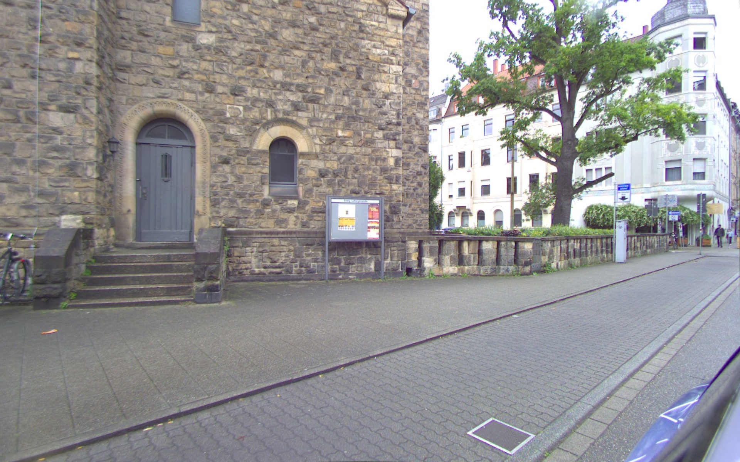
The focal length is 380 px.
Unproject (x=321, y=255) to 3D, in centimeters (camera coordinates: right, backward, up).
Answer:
(-105, -931, -68)

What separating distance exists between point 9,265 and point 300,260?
518 cm

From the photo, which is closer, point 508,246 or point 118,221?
point 118,221

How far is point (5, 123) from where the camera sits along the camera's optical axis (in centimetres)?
671

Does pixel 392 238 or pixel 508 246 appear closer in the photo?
pixel 392 238

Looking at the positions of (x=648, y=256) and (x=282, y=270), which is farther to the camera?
(x=648, y=256)

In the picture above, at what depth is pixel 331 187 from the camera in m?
9.51

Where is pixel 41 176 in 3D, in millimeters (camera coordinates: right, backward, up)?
(-5789, -6833, 855)

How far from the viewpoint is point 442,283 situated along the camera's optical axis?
8968mm

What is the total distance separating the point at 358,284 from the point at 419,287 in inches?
53.2

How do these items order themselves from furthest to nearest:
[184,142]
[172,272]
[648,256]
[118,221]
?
[648,256] > [184,142] > [118,221] > [172,272]

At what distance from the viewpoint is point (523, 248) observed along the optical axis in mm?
10989

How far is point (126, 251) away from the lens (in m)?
7.97

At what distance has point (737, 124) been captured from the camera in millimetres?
48662

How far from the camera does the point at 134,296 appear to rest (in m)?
6.44

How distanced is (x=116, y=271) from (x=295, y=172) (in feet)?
14.2

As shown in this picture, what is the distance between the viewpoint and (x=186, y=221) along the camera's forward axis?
28.9 ft

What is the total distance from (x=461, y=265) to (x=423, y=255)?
1285 mm

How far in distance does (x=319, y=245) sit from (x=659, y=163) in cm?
3675

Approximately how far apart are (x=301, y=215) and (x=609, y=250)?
535 inches

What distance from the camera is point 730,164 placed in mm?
44865

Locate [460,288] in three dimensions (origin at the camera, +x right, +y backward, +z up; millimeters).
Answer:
(2103, -8447, -1314)

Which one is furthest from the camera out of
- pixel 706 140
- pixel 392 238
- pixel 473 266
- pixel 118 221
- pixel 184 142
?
pixel 706 140
